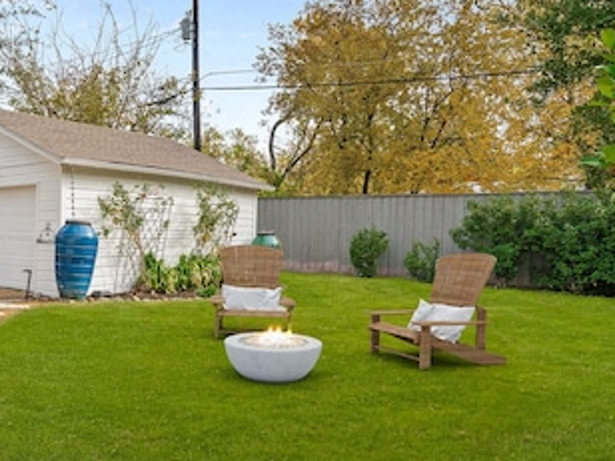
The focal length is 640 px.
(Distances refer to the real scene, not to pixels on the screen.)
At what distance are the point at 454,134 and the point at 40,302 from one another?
13275 mm

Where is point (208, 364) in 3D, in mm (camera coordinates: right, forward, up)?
(-889, 5673, -1184)

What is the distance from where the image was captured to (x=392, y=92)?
60.8ft

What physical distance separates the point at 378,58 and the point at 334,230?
19.7ft

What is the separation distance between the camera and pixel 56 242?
9.07 metres

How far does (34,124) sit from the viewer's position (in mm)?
10655

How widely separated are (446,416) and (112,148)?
8273mm

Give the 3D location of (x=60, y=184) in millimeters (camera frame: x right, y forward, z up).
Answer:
(-3682, 9095, 682)

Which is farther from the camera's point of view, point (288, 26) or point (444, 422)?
point (288, 26)

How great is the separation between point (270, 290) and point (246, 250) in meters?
0.61

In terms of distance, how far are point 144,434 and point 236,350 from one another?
1.36 m

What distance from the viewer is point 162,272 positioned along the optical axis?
1053 centimetres

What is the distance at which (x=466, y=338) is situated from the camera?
289 inches

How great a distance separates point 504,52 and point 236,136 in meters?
9.40

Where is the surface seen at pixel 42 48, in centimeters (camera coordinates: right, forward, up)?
(-825, 1875, 571)

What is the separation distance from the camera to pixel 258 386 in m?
5.06

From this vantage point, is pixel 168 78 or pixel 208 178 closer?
pixel 208 178

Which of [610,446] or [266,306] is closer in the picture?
[610,446]

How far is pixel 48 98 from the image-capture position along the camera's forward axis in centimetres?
1897

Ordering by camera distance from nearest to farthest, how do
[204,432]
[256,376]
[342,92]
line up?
[204,432]
[256,376]
[342,92]

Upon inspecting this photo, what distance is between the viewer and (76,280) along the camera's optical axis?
9.08 m

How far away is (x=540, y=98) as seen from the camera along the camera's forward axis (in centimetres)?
782

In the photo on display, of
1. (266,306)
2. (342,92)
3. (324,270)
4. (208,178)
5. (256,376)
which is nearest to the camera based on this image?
(256,376)
